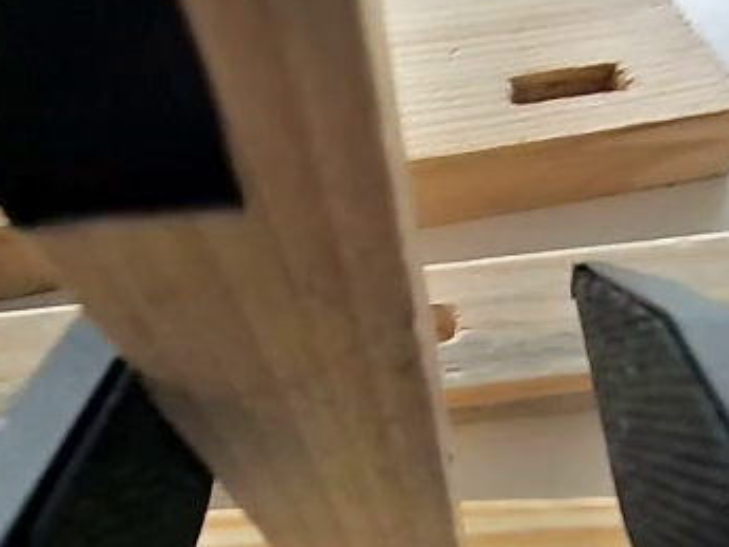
depth difference (the spot at x=628, y=34 farther than the spot at x=9, y=74): 15.7 cm
d(the spot at x=628, y=34, the spot at x=544, y=53): 3.1 cm
the spot at x=282, y=1 distance from the spot at x=119, y=258: 2.5 cm
